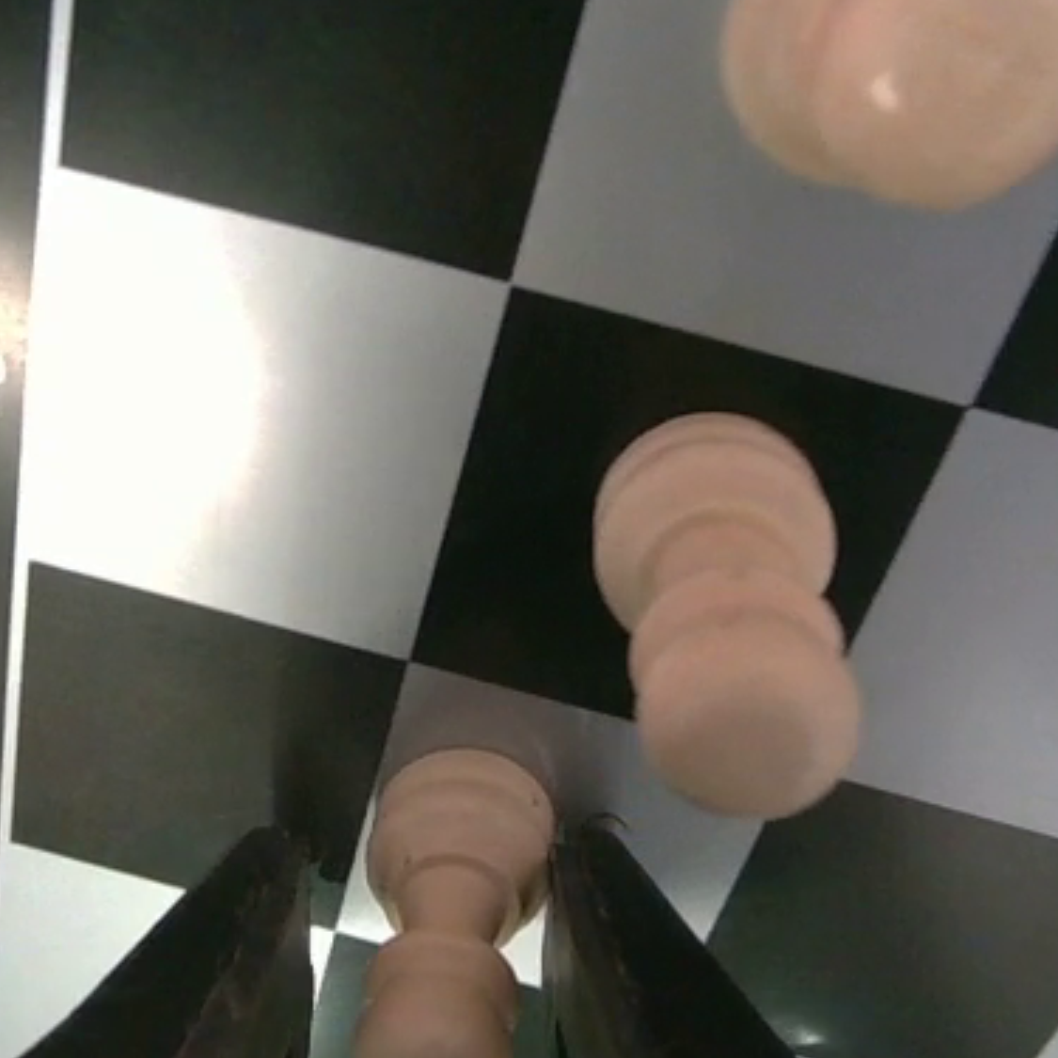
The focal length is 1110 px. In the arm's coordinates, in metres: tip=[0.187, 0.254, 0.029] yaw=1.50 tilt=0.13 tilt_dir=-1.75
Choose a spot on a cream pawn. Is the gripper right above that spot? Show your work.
Cream pawn: pixel (450, 955)
Going straight down, the gripper lands at: (436, 892)
Error right in the image ≈ 0.002 m
Error up in the image ≈ 0.008 m (as if seen from straight overhead; perspective puts the point's pixel below the landing spot)
Image right, in the arm's axes = (cos(yaw), sin(yaw)) = (cos(1.50), sin(1.50)) = (0.071, 0.997)
Image up, in the arm's axes = (-sin(yaw), cos(yaw)) = (-0.997, 0.071)
Move = error right × image right + error up × image up = 0.002 × (0.071, 0.997) + 0.008 × (-0.997, 0.071) = (-0.008, 0.003) m
Target = tip + move = (0.187, 0.254) + (-0.008, 0.003) = (0.179, 0.257) m
Length of the move = √((-0.008)² + 0.003²) = 0.009 m
Lined up (within 0.02 m)? 0.009 < 0.02, so yes
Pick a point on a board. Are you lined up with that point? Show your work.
Board: pixel (255, 418)
Going straight down, the gripper lands at: (436, 892)
Error right in the image ≈ -0.014 m
Error up in the image ≈ 0.042 m
Image right, in the arm's axes = (cos(yaw), sin(yaw)) = (cos(1.50), sin(1.50)) = (0.071, 0.997)
Image up, in the arm's axes = (-sin(yaw), cos(yaw)) = (-0.997, 0.071)
Move = error right × image right + error up × image up = -0.014 × (0.071, 0.997) + 0.042 × (-0.997, 0.071) = (-0.043, -0.011) m
Target = tip + move = (0.187, 0.254) + (-0.043, -0.011) = (0.144, 0.243) m
Length of the move = √((-0.043)² + (-0.011)²) = 0.044 m
Lined up (within 0.02 m)? 0.044 ≥ 0.02, so no
